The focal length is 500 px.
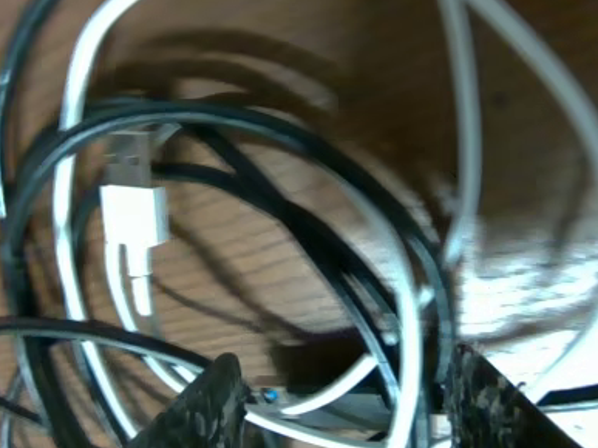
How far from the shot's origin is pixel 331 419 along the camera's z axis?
133 millimetres

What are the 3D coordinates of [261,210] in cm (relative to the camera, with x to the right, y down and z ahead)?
(-0.8, -0.3, 11.7)

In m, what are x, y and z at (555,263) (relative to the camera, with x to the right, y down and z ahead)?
(0.054, 0.008, 0.102)

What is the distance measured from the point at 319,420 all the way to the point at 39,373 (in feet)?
0.32

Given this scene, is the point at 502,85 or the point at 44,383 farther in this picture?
the point at 44,383

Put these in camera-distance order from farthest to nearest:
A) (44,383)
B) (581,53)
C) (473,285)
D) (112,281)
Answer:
(44,383) → (112,281) → (473,285) → (581,53)

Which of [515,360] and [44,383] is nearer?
[515,360]

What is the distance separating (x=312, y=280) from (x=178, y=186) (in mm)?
42

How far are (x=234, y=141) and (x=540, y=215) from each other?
0.230 ft

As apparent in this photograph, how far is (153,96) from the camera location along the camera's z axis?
12.4cm

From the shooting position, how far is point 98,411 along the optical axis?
172 mm

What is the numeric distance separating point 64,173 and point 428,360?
109 mm

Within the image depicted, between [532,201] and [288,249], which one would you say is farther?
[288,249]

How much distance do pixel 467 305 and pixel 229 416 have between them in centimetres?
6.2

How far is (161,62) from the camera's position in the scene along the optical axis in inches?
4.69

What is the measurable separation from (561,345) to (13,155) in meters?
0.16

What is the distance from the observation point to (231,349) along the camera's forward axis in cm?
15.0

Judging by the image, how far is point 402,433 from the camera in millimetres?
117

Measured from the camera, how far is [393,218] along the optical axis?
10.2 centimetres

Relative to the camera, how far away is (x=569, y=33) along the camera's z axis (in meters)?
0.09

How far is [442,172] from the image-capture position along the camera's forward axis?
0.340 feet

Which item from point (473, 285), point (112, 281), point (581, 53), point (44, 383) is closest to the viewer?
point (581, 53)

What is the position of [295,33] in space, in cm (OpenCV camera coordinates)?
(0.0, -4.0, 10.4)
